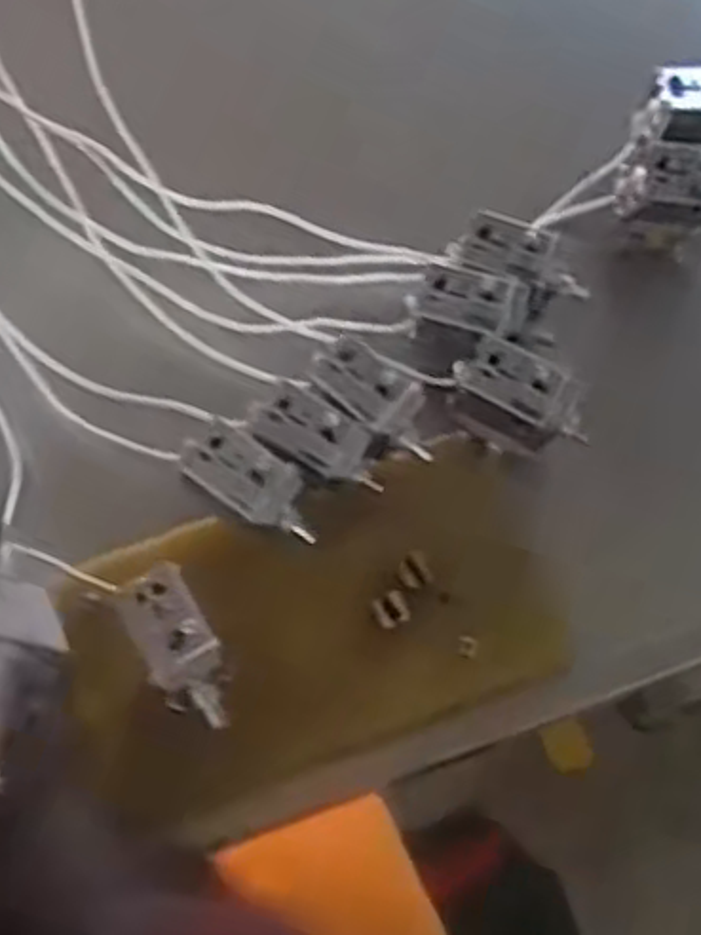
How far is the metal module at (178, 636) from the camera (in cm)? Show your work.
Opposite edges: (138, 577), (223, 729)
True span ≈ 5.6 cm
Apparent span = √((223 - 138)² + (729 - 577)²) = 174 px
Focal length ≈ 1120 px
Depth = focal length × true span / apparent span = 1120 × 5.6 / 174 = 36.0 cm
